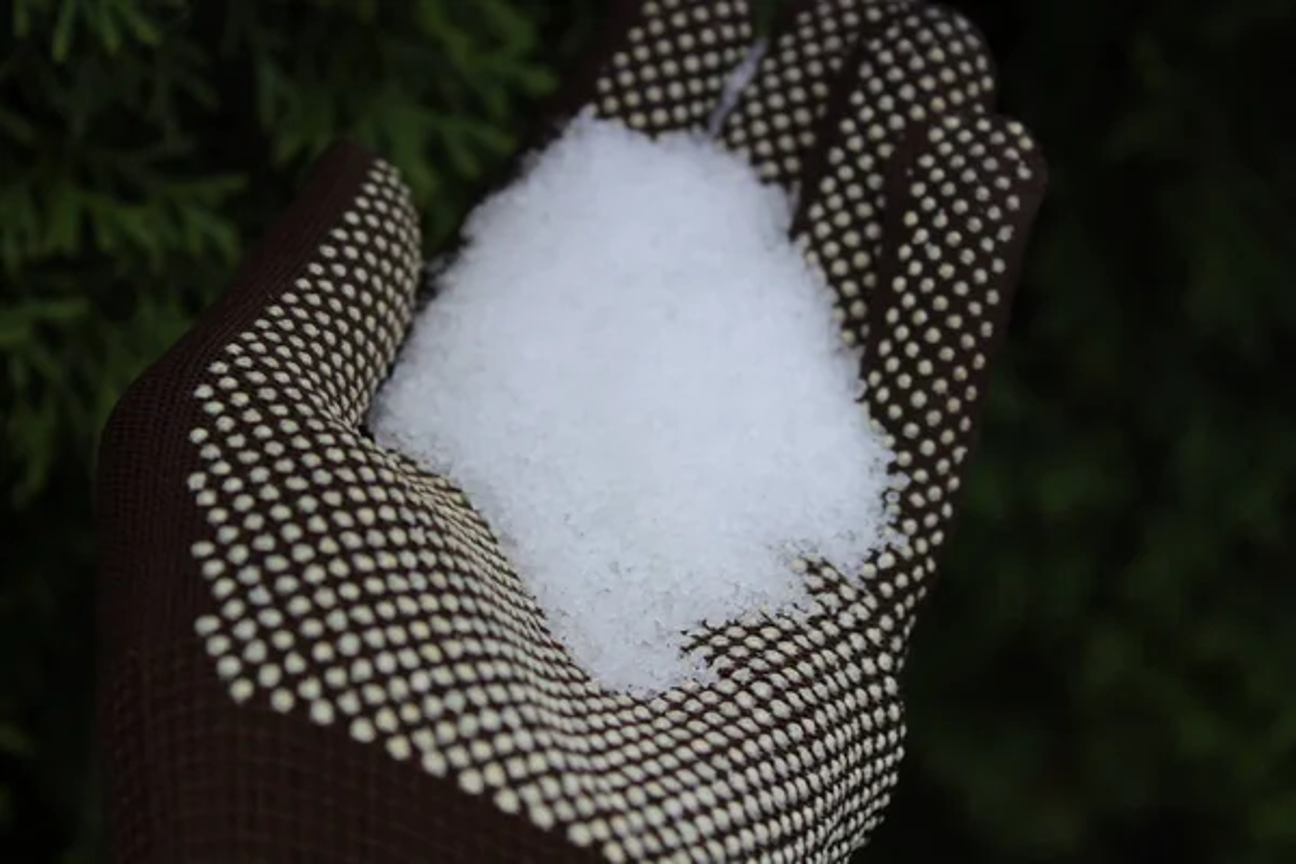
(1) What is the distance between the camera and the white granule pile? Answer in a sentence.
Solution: Seen from the camera, the white granule pile lies at a depth of 12.5 inches.
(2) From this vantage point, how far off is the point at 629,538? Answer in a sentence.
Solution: Looking through the camera, the point at 629,538 is about 12.0 inches away.
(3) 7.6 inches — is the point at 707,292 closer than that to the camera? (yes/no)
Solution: No
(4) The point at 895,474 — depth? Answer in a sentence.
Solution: From the lens, the point at 895,474 is about 12.3 inches away.
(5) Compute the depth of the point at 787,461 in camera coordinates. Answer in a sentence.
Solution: Looking through the camera, the point at 787,461 is about 12.4 inches away.
